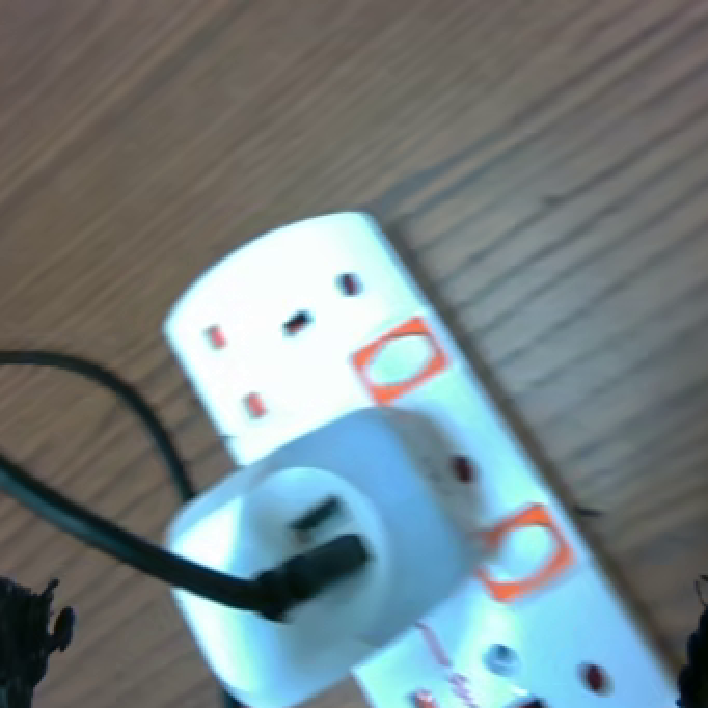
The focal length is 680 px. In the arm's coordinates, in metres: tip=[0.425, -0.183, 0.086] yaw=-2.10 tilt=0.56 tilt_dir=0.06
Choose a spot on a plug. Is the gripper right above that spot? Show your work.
Plug: pixel (343, 511)
Spot straight below the gripper: (441, 555)
Offset right in the picture ≈ -0.020 m
Offset up in the picture ≈ 0.008 m
Picture right, in the arm's axes = (cos(yaw), sin(yaw)) = (cos(-2.10), sin(-2.10)) = (-0.505, -0.863)
Picture up, in the arm's axes = (-sin(yaw), cos(yaw)) = (0.863, -0.505)
Move = offset right × picture right + offset up × picture up = -0.020 × (-0.505, -0.863) + 0.008 × (0.863, -0.505) = (0.017, 0.013) m
Target = tip + move = (0.425, -0.183) + (0.017, 0.013) = (0.442, -0.170) m
Distance to move = √(0.017² + 0.013²) = 0.021 m
Lined up (within 0.02 m)? 0.021 ≥ 0.02, so no
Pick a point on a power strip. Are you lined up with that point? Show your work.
Power strip: pixel (306, 331)
Spot straight below the gripper: (441, 555)
Offset right in the picture ≈ -0.044 m
Offset up in the picture ≈ 0.047 m
Picture right, in the arm's axes = (cos(yaw), sin(yaw)) = (cos(-2.10), sin(-2.10)) = (-0.505, -0.863)
Picture up, in the arm's axes = (-sin(yaw), cos(yaw)) = (0.863, -0.505)
Move = offset right × picture right + offset up × picture up = -0.044 × (-0.505, -0.863) + 0.047 × (0.863, -0.505) = (0.063, 0.014) m
Target = tip + move = (0.425, -0.183) + (0.063, 0.014) = (0.488, -0.169) m
Distance to move = √(0.063² + 0.014²) = 0.065 m
Lined up (within 0.02 m)? 0.065 ≥ 0.02, so no
